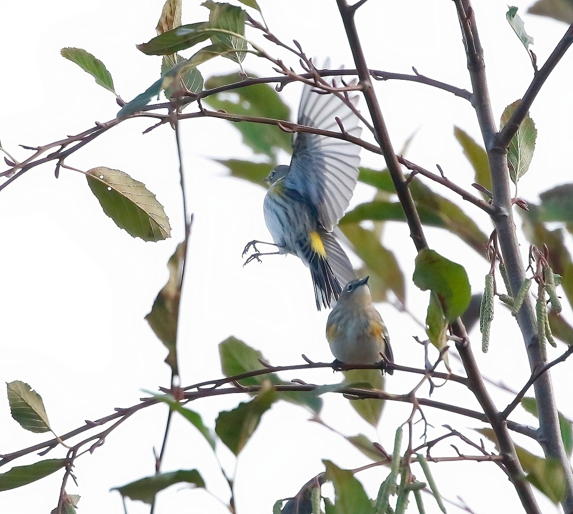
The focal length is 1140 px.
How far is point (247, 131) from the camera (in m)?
1.009
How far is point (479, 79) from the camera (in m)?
0.893
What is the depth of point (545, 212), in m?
0.847
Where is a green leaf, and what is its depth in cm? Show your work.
Pixel: (427, 215)
Opposite edges: (347, 212), (484, 234)
Apparent size = √((484 − 347)² + (234 − 212)²) = 139 px
Actual size ≈ 11.0 cm
Depth = focal length × actual size ÷ apparent size = 1140 × 11.0 ÷ 139 = 90.2 cm
